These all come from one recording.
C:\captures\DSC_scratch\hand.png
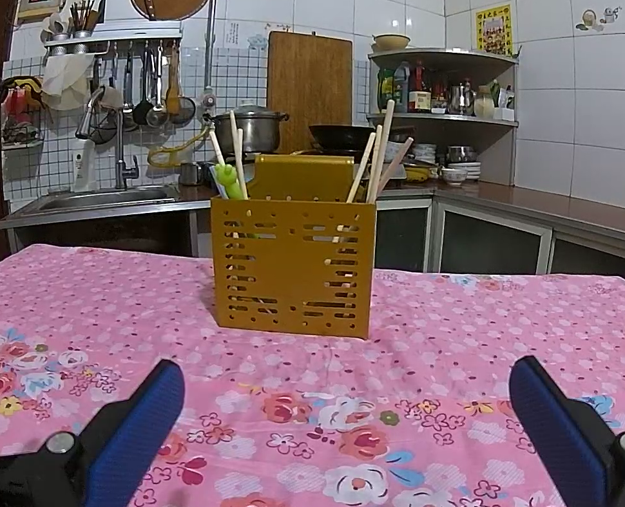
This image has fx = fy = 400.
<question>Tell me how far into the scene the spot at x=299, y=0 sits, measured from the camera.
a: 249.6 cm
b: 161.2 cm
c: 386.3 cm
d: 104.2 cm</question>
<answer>b: 161.2 cm</answer>
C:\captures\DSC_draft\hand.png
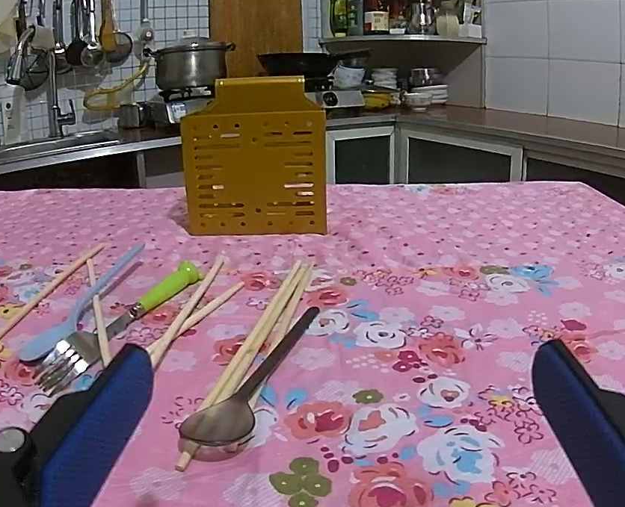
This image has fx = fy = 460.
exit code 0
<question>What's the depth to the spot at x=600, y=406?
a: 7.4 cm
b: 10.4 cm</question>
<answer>a: 7.4 cm</answer>
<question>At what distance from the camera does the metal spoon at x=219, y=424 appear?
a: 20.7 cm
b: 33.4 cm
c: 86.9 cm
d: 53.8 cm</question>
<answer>a: 20.7 cm</answer>
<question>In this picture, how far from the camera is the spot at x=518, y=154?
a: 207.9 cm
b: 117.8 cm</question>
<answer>b: 117.8 cm</answer>
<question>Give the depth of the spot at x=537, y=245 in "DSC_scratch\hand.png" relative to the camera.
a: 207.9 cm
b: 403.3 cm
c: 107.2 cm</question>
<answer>c: 107.2 cm</answer>
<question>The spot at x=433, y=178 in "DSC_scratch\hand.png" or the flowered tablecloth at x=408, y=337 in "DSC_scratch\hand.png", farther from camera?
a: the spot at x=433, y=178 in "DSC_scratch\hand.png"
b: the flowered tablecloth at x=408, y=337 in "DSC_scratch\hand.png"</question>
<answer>a: the spot at x=433, y=178 in "DSC_scratch\hand.png"</answer>
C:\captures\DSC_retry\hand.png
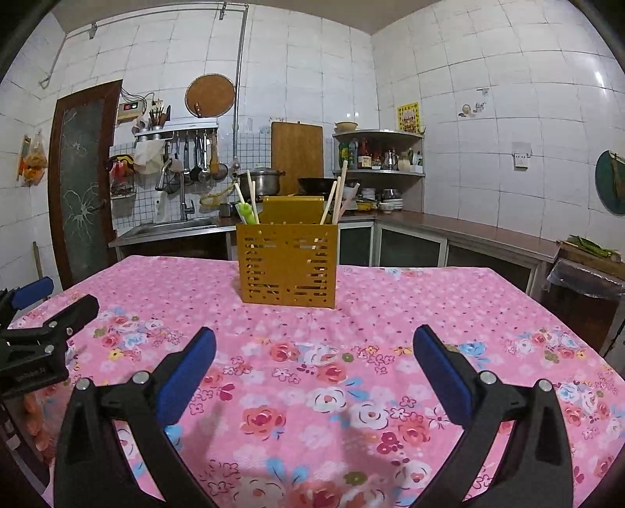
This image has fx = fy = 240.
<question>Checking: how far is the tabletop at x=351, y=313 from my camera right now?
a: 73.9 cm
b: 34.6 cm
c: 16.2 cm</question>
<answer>b: 34.6 cm</answer>
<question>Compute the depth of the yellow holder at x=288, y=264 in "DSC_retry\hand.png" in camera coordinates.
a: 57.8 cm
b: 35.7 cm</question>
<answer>b: 35.7 cm</answer>
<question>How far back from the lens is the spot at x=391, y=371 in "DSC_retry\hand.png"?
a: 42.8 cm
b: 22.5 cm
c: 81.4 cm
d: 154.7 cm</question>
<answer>b: 22.5 cm</answer>
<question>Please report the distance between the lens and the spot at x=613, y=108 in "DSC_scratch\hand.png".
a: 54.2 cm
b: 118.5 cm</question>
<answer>b: 118.5 cm</answer>
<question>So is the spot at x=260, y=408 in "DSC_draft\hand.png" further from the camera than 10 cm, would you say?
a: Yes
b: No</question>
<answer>a: Yes</answer>
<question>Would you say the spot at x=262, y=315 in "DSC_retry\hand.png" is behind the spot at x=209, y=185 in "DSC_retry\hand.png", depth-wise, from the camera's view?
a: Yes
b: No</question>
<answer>b: No</answer>
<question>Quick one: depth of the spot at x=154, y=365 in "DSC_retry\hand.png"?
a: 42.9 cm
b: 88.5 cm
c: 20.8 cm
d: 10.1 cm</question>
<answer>c: 20.8 cm</answer>
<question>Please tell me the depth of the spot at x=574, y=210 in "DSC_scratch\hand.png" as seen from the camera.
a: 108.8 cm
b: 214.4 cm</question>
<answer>a: 108.8 cm</answer>
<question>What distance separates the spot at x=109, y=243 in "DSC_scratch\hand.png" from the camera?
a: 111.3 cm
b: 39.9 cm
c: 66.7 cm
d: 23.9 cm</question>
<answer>a: 111.3 cm</answer>
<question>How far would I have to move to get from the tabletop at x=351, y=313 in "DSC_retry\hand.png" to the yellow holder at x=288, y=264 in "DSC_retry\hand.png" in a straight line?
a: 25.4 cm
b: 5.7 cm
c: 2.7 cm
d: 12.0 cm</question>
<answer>d: 12.0 cm</answer>
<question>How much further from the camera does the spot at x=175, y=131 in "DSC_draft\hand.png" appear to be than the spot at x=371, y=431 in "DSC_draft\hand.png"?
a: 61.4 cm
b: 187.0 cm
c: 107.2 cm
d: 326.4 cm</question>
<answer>c: 107.2 cm</answer>
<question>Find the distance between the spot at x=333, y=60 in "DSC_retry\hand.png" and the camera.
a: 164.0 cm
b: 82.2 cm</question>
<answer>a: 164.0 cm</answer>
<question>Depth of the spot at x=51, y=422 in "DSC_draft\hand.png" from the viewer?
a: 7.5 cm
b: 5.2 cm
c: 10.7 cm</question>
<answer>a: 7.5 cm</answer>
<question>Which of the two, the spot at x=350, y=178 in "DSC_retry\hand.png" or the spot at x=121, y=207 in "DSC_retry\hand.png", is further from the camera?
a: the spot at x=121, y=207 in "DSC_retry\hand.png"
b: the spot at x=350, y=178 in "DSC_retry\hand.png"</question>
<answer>b: the spot at x=350, y=178 in "DSC_retry\hand.png"</answer>
